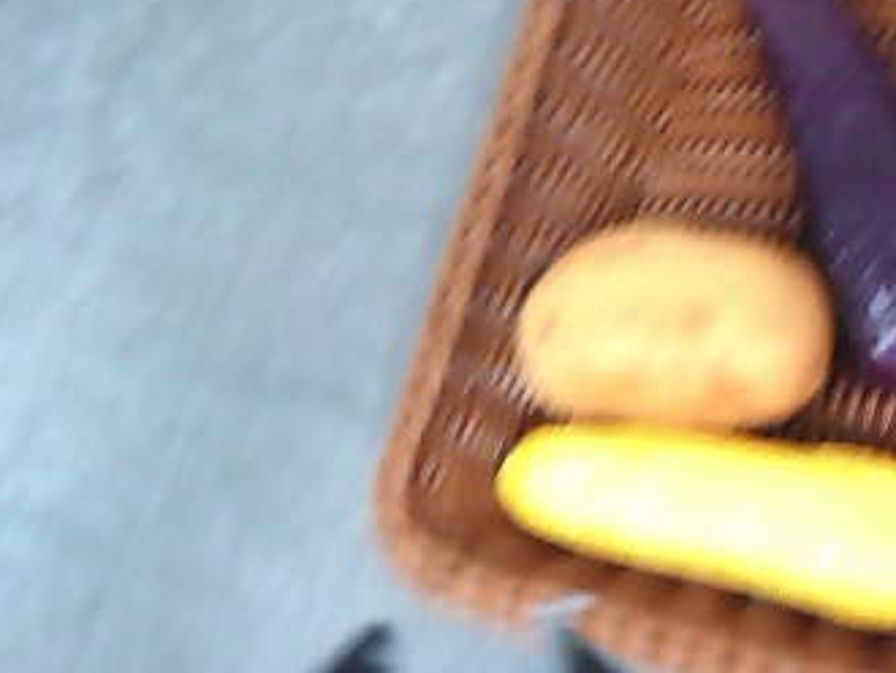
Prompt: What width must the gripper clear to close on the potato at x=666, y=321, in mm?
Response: roughly 55mm

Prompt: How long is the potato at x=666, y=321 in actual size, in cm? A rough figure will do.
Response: roughly 9cm

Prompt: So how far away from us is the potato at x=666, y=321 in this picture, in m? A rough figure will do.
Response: roughly 0.33m

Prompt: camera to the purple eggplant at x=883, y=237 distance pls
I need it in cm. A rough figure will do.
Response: roughly 33cm

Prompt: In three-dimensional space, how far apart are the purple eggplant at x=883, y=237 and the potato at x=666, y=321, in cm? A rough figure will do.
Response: roughly 6cm

